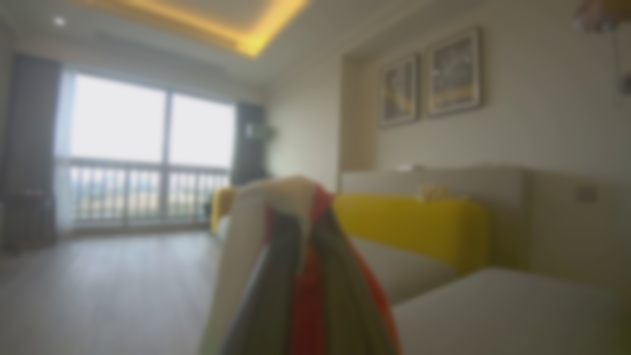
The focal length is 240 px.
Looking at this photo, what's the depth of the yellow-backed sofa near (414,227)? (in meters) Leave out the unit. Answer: 1.37
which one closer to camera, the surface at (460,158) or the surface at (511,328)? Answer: surface at (511,328)
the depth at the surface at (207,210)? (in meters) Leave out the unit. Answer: 3.02
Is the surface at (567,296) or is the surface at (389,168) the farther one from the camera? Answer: surface at (389,168)
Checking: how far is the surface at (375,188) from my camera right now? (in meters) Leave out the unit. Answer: 1.96
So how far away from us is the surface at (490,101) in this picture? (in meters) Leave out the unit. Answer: 1.60
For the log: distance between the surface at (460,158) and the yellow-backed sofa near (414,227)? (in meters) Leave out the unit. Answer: 0.74
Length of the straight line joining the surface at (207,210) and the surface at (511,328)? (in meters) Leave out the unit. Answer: 3.06
